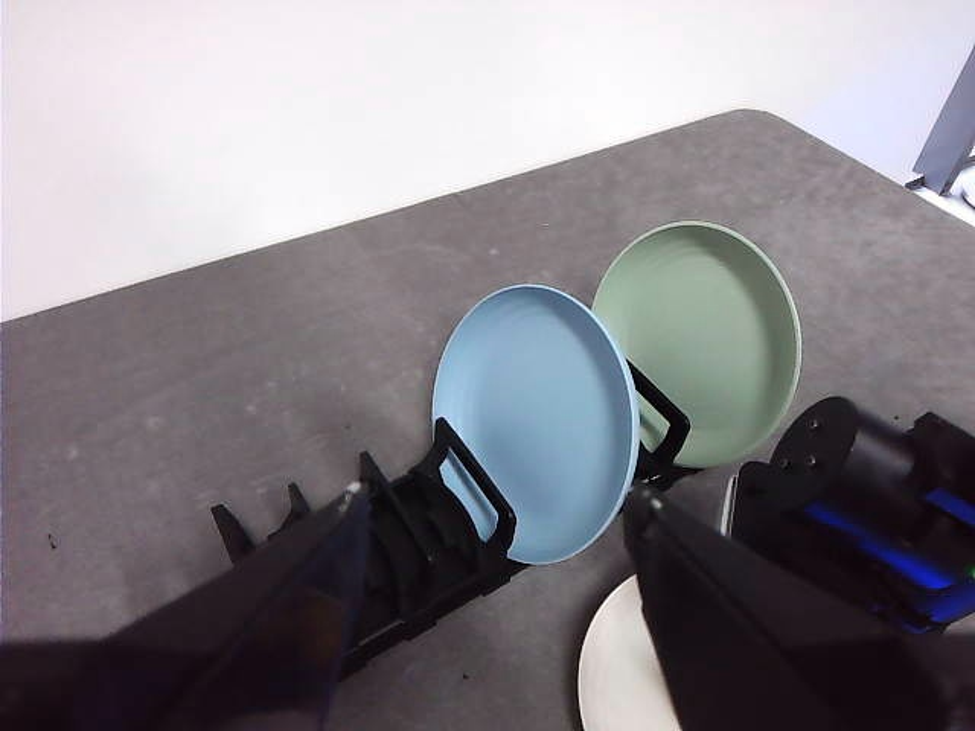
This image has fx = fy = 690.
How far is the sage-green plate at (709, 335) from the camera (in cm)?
58.4
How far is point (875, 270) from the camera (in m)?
0.834
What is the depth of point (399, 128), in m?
0.811
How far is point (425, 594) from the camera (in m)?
0.498
